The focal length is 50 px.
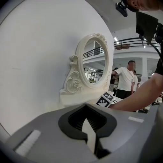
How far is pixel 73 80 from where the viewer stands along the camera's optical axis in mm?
388

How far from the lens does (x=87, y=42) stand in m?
0.406

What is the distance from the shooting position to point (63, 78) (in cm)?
38.5

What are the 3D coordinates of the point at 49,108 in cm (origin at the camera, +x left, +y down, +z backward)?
(24.1, 19.7, -30.3)

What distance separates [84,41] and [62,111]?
0.511 metres

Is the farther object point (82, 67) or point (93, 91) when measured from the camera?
point (93, 91)

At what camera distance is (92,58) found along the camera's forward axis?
3613mm

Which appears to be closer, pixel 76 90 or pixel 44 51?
pixel 44 51

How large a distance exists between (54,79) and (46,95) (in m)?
0.141

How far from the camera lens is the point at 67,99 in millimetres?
317

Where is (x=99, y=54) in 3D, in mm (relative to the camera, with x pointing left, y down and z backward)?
(-1282, -2013, -3147)

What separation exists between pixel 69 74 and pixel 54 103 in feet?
0.906

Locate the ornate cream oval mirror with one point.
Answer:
[93,63]

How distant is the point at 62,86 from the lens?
0.387 meters

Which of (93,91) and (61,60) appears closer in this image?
(61,60)

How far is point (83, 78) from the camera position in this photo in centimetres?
42.9

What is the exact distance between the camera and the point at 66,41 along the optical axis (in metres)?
0.325

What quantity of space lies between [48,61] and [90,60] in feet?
12.887
